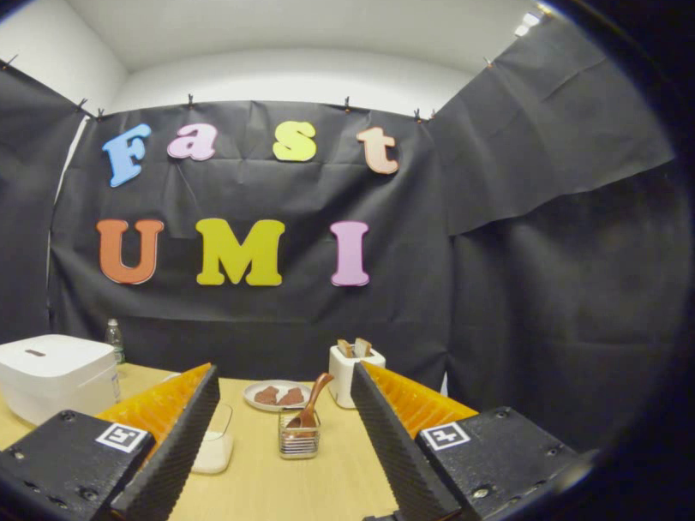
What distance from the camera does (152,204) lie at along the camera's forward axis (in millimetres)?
921

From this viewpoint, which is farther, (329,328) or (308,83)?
(308,83)

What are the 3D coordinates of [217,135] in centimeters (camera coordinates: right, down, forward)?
(-56.6, -66.6, 105.3)

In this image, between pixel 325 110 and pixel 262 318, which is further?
pixel 325 110

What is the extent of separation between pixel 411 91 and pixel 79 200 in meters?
2.14

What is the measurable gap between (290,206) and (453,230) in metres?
0.74

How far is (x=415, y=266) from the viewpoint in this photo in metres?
1.20

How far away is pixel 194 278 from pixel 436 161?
1306mm

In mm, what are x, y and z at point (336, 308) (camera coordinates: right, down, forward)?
(-41, 222, 1126)

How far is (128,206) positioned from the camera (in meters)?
0.88

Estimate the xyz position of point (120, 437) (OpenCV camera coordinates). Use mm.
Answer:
(-65, 65, 46)

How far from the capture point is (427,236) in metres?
1.22

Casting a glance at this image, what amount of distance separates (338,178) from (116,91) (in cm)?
202.7

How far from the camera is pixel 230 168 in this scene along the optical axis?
1051 millimetres

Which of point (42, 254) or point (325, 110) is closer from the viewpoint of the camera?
point (42, 254)

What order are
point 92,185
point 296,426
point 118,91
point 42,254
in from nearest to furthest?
point 296,426 < point 42,254 < point 92,185 < point 118,91

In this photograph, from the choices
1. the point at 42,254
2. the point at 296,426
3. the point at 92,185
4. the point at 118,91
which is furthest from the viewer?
the point at 118,91

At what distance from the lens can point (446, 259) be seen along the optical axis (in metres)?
1.21

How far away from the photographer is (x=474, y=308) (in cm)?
104.3

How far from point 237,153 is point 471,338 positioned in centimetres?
134.2

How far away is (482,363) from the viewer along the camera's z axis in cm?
93.5

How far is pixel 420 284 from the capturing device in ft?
3.92

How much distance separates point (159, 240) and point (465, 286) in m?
1.29
